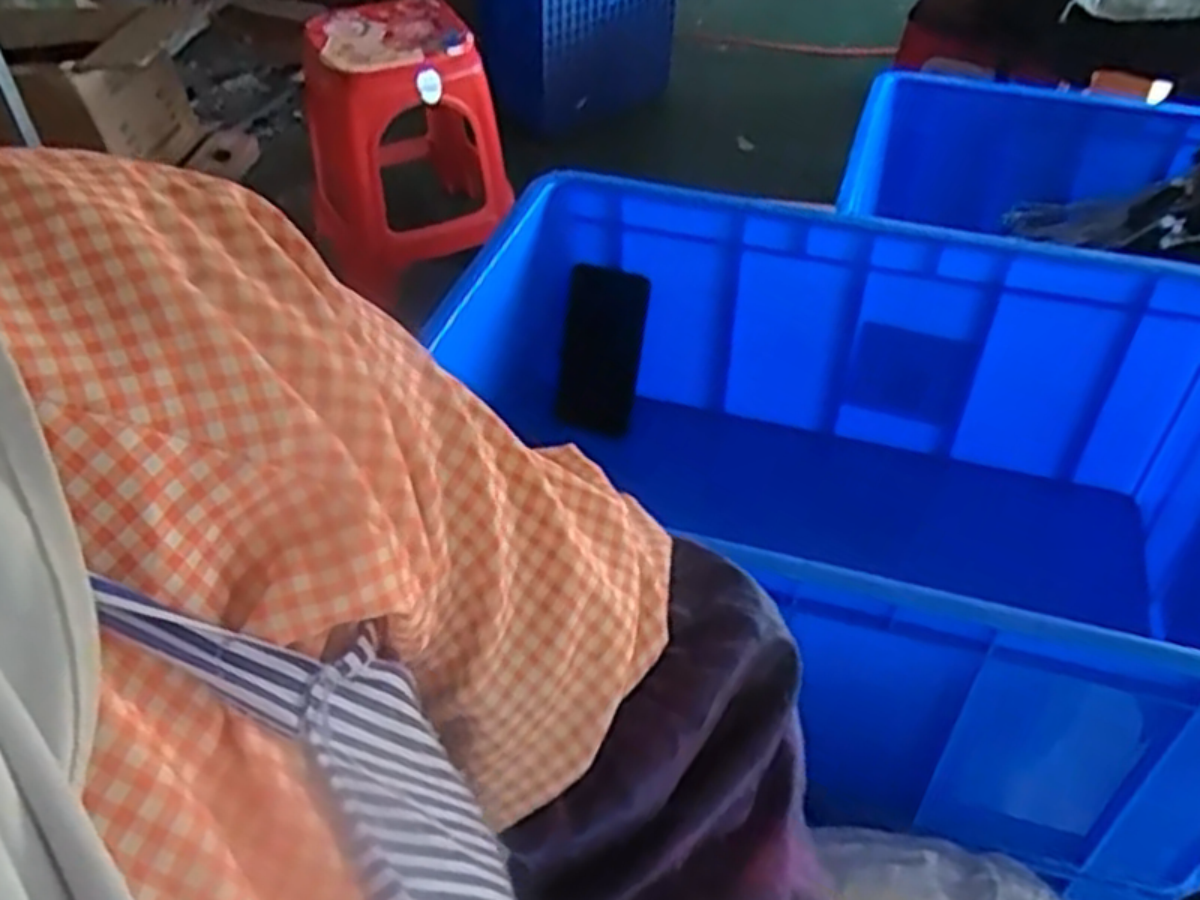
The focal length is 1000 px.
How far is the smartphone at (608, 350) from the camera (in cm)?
99.6
